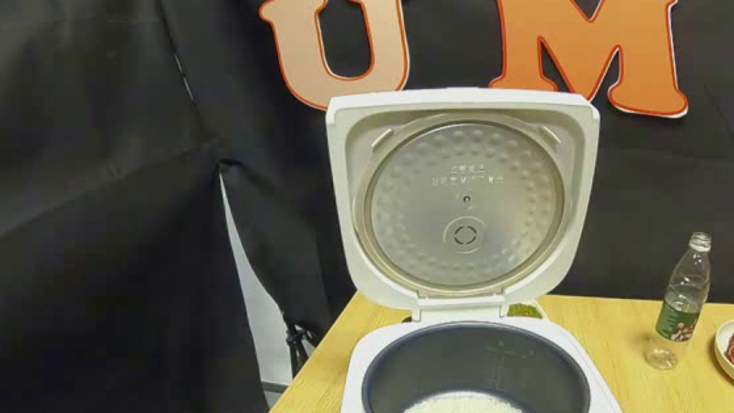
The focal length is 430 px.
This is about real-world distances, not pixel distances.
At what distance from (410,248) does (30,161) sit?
1.937 feet

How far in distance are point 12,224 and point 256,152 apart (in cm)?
60.1

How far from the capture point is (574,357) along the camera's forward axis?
0.337 m

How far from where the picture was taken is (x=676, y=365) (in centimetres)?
46.0

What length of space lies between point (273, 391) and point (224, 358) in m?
0.378

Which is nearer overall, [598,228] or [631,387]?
[631,387]

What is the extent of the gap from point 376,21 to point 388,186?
50.9 centimetres

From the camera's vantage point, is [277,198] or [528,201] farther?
[277,198]

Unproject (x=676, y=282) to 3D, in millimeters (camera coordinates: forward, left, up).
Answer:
(441, -417, -93)

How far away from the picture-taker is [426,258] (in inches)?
16.13

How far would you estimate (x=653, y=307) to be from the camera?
636mm

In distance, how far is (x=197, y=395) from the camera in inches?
34.76

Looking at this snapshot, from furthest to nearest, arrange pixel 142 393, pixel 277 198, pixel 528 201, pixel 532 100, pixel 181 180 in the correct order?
pixel 277 198 > pixel 181 180 > pixel 142 393 > pixel 528 201 > pixel 532 100

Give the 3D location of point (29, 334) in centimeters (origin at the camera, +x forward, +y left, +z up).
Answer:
(45.4, 51.2, -19.8)

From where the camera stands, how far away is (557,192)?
36.0cm

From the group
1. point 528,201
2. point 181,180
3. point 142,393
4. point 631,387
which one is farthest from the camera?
point 181,180

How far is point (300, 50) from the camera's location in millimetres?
814

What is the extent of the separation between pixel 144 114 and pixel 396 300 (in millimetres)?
692

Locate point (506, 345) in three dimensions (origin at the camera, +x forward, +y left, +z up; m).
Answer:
(0.400, -0.149, -0.160)

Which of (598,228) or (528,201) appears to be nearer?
(528,201)

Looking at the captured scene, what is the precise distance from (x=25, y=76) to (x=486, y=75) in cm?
77.5

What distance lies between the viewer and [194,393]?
2.858ft

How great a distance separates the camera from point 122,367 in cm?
64.7
